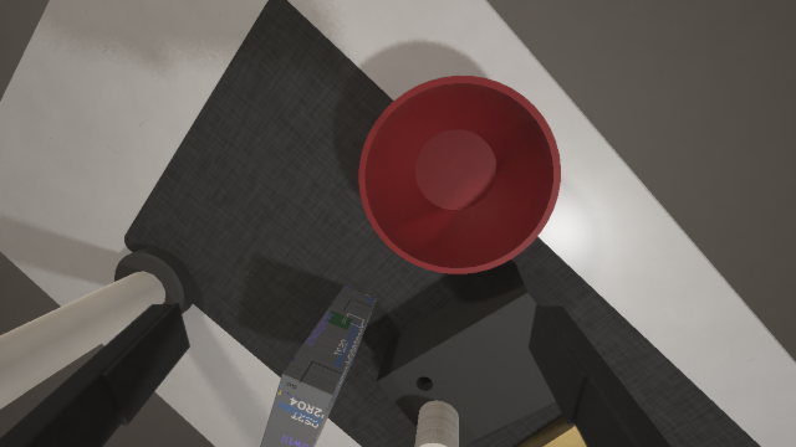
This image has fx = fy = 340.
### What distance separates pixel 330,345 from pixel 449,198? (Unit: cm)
16.7 cm.

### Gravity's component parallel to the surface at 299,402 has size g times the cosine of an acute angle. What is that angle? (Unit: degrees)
90°.

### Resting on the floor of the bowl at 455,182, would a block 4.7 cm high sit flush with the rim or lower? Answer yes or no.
Yes.

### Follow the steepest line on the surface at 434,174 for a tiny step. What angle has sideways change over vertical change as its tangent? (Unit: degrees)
90°.

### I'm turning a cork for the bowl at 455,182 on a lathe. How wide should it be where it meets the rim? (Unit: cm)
13.4 cm.

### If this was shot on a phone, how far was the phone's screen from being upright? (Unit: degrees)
72°.

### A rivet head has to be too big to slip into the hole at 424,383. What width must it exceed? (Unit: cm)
1.6 cm.

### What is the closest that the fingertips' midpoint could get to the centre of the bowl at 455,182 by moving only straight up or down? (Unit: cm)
3.4 cm.

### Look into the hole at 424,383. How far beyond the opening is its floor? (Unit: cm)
1.6 cm.

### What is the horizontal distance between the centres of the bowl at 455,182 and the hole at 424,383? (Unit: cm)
18.8 cm.

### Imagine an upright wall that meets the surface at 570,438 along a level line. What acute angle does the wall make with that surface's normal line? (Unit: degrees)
1°.

